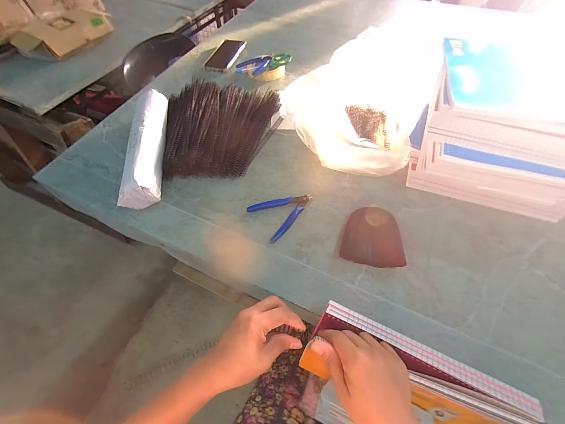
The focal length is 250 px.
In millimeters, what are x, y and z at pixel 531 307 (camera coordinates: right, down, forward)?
(363, 140, 361)

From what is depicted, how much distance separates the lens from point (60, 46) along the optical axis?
3.553ft

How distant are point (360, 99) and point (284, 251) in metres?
0.427

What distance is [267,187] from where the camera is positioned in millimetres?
503

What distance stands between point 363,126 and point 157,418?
0.613 meters

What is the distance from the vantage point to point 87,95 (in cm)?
118.2

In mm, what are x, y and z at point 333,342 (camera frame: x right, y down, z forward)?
(59, 151, 286)

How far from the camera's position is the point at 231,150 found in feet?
1.698

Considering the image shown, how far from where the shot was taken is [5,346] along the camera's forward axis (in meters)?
1.102

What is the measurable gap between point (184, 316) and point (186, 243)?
0.946 meters

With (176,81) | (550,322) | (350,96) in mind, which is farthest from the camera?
(176,81)

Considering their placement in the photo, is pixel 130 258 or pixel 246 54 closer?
pixel 246 54

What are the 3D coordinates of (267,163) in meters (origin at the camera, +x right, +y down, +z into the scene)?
(-0.033, -0.107, 0.540)

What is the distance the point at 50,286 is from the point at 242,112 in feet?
4.344

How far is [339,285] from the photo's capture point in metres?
0.391

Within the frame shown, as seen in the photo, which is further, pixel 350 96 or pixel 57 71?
pixel 57 71

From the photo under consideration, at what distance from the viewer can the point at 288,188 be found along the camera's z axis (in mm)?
500

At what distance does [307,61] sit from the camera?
2.554 ft

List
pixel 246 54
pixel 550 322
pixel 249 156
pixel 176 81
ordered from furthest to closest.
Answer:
1. pixel 246 54
2. pixel 176 81
3. pixel 249 156
4. pixel 550 322

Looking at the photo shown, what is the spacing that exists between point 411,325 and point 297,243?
0.207m

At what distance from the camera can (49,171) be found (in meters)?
0.564

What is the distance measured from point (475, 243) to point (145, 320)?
1357 mm

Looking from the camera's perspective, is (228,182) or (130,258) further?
(130,258)
